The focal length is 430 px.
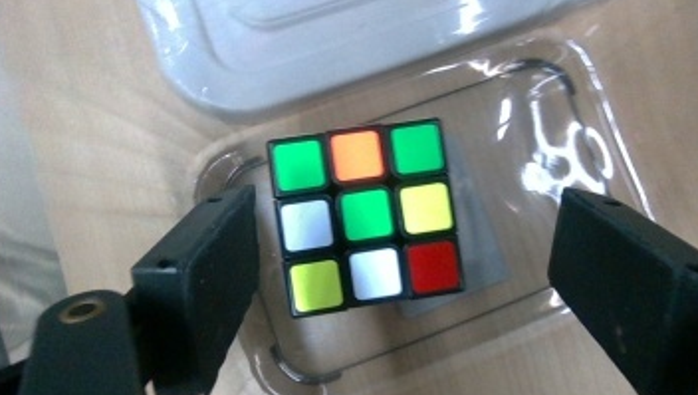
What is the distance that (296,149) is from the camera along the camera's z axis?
13.6cm

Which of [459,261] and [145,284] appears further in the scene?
[459,261]

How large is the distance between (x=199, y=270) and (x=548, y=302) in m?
0.173

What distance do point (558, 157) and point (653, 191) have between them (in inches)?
1.92

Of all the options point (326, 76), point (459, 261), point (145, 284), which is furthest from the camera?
point (326, 76)

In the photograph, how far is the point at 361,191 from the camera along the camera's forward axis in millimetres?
135

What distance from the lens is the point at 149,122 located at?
0.196 m

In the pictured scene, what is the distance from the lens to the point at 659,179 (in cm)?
19.8

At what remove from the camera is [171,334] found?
0.231 ft

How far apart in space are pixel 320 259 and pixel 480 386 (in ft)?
0.369

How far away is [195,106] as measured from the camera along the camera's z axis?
0.192 meters

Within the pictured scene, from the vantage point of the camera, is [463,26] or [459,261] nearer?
[459,261]

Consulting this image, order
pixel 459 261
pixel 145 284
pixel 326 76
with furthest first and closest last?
1. pixel 326 76
2. pixel 459 261
3. pixel 145 284

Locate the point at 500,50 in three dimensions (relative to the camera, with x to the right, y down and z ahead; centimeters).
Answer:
(7.2, -6.9, 20.0)

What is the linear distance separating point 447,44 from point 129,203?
15.9 centimetres

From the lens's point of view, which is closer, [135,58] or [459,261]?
[459,261]

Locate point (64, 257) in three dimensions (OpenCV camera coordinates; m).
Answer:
(-0.126, 0.026, 0.194)

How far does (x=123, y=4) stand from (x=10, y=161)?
0.087 meters

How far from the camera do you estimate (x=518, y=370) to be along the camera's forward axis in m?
0.194

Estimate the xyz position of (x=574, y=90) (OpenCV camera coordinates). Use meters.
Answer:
(0.107, -0.051, 0.199)

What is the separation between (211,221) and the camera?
8.4 cm

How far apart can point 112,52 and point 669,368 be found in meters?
0.226

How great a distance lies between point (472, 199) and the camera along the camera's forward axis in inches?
7.72
